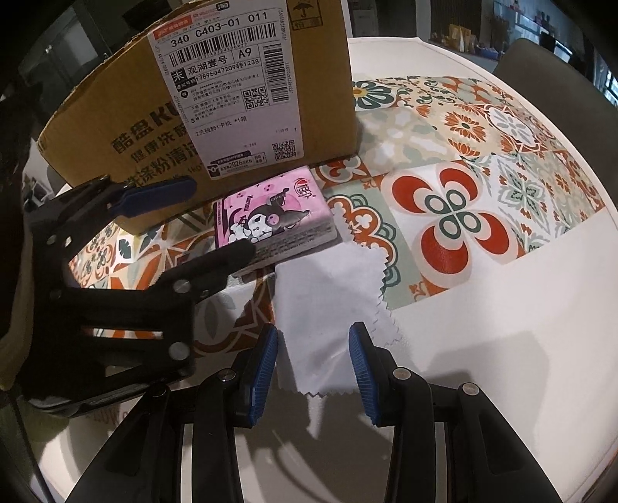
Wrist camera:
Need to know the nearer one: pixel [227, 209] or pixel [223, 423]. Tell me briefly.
Pixel [223, 423], it seems.

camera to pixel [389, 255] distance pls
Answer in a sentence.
Pixel [389, 255] sits about 5.5in away.

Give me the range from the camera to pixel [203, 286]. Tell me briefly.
3.7in, roughly.

